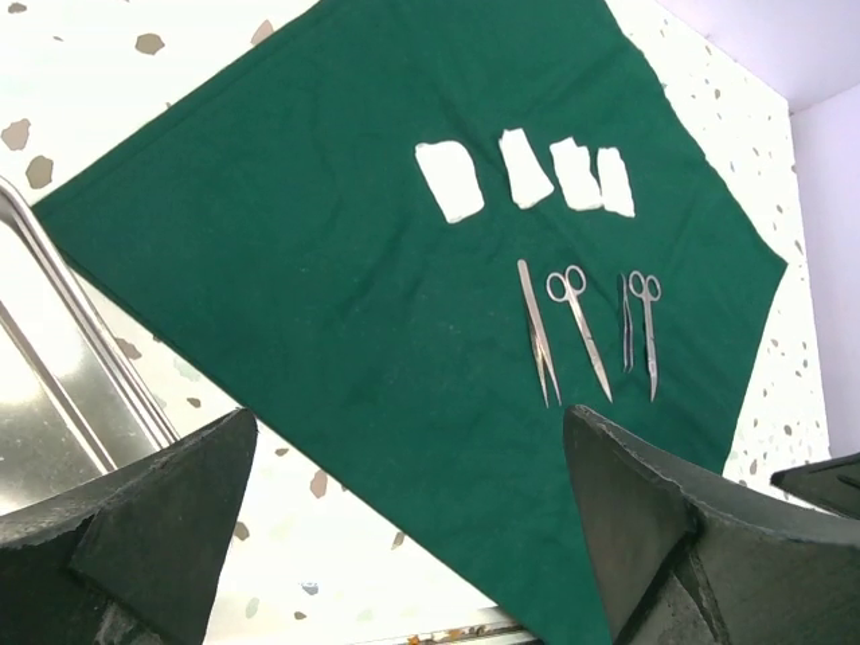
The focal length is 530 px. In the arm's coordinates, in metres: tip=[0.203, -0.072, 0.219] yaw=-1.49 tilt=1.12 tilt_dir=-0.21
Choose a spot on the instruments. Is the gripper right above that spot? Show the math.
Instruments: at (586, 331)
Where the gripper would land: (250, 423)
Error right in the image ≈ 0.303 m
Error up in the image ≈ 0.089 m
Image right, in the arm's axes = (cos(yaw), sin(yaw)) = (cos(-1.49), sin(-1.49)) = (0.081, -0.997)
Image up, in the arm's axes = (-sin(yaw), cos(yaw)) = (0.997, 0.081)
Move = error right * image right + error up * image up = 0.303 * (0.081, -0.997) + 0.089 * (0.997, 0.081) = (0.113, -0.295) m
Goal = tip + move = (0.203, -0.072) + (0.113, -0.295) = (0.316, -0.367) m
Length of the move = sqrt(0.113^2 + (-0.295)^2) = 0.316 m
Lined up (within 0.02 m)? 0.316 >= 0.02, so no
